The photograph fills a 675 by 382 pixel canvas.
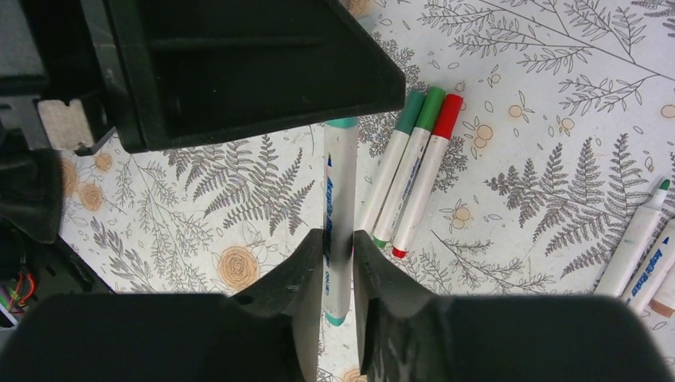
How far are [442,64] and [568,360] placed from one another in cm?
24.6

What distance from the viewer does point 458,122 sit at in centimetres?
24.5

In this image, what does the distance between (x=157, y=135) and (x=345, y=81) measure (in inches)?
2.24

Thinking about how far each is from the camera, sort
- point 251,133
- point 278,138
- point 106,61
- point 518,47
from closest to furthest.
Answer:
point 106,61 → point 251,133 → point 518,47 → point 278,138

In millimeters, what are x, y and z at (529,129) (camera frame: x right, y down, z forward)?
(129, -45, 234)

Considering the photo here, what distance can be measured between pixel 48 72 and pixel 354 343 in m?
0.27

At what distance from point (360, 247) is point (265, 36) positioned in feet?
0.23

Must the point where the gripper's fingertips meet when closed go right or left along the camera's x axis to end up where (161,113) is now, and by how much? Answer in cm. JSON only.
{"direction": "left", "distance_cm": 4.0}

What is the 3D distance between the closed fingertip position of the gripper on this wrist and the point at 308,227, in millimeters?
134

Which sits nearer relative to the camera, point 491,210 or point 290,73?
point 290,73

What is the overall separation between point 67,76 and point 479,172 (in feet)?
0.77

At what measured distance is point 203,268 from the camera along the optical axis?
12.25 inches

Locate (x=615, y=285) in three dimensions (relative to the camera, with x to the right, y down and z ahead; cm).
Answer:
(17.6, 5.8, 21.8)

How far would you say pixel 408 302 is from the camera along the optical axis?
2.89 inches

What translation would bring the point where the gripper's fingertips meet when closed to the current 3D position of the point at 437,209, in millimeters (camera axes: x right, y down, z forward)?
(72, -7, 104)

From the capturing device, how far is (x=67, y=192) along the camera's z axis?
0.35 metres

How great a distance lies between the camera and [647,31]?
0.21 meters

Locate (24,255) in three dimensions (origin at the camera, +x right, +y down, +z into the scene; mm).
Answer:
(-325, 62, 350)

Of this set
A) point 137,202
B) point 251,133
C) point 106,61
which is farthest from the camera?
point 137,202

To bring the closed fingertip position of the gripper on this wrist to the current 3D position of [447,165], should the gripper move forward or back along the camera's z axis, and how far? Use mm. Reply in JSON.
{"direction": "forward", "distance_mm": 100}

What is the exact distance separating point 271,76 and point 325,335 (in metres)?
0.24

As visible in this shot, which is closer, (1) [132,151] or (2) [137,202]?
(1) [132,151]

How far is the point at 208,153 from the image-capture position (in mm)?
301

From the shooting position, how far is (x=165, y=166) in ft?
1.03

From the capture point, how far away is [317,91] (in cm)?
10.5

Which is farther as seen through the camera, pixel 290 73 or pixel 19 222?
pixel 19 222

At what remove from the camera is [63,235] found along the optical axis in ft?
1.16
